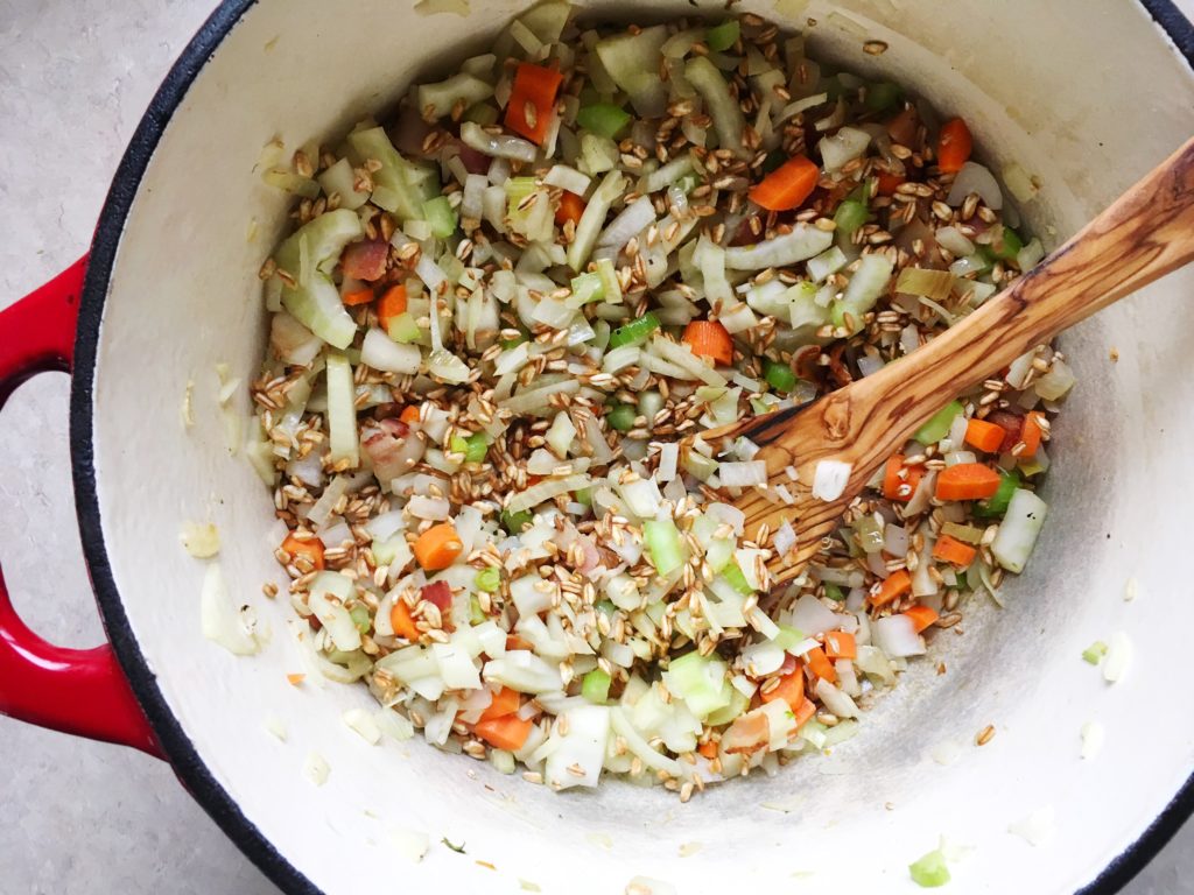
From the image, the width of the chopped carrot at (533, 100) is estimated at 0.011 m.
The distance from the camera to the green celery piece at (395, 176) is 0.404 m.
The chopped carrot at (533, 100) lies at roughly 0.404 m from the camera.
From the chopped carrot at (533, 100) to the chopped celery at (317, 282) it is 0.068 m.
